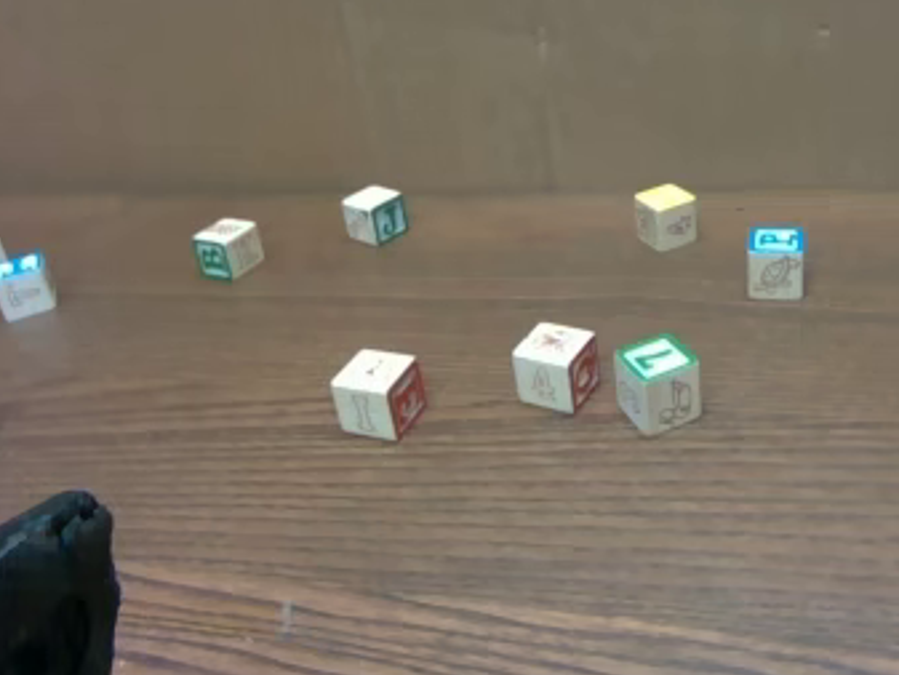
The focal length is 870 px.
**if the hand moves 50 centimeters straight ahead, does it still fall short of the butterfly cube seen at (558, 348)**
No

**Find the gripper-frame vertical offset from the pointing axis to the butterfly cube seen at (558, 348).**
The up/down offset of the butterfly cube seen at (558, 348) from the tool axis, in the end effector's frame, is 15.3 centimeters down.

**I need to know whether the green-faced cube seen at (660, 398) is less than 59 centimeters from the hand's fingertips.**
Yes

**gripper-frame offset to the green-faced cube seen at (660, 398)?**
Move the gripper 4.0 centimeters right, 15.9 centimeters down and 24.6 centimeters forward.

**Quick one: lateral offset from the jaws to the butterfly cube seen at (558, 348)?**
Estimate: 0.5 centimeters left.

